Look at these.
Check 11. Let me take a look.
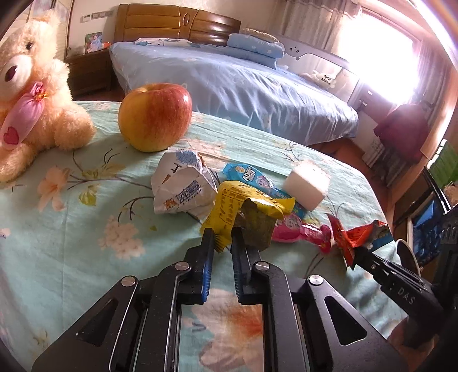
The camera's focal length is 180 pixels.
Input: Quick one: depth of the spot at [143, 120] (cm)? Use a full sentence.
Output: From where the picture was taken, the spot at [143, 120] is about 15.6cm away.
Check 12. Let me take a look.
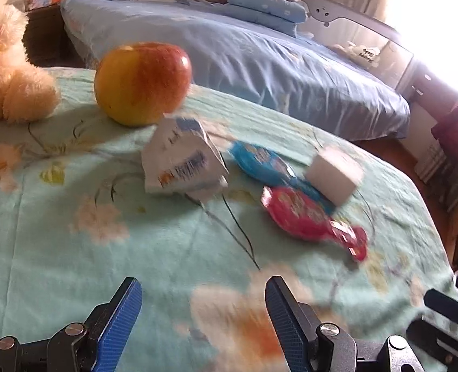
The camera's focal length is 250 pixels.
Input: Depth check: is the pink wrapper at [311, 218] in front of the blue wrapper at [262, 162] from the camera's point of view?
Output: Yes.
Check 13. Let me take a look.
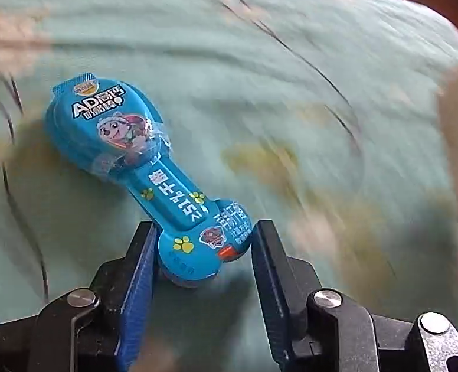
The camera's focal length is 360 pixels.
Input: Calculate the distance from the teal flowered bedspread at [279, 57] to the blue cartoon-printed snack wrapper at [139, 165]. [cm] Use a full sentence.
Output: Going straight from the teal flowered bedspread at [279, 57] to the blue cartoon-printed snack wrapper at [139, 165] covers 11.1cm.
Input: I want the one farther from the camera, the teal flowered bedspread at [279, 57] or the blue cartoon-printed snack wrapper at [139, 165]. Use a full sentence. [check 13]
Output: Comparing the blue cartoon-printed snack wrapper at [139, 165] and the teal flowered bedspread at [279, 57], the more distant object is the teal flowered bedspread.
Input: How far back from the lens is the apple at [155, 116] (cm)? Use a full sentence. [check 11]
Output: Along the camera's viewing axis, the apple at [155, 116] is 15.8cm out.
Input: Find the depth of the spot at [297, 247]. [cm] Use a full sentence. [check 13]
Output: The z-distance from the camera to the spot at [297, 247] is 13.7cm.
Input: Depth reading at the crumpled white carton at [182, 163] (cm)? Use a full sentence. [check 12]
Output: Seen from the camera, the crumpled white carton at [182, 163] lies at a depth of 16.0cm.
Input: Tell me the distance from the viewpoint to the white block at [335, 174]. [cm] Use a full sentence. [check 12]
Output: Relative to the camera, the white block at [335, 174] sits at a depth of 20.3cm.
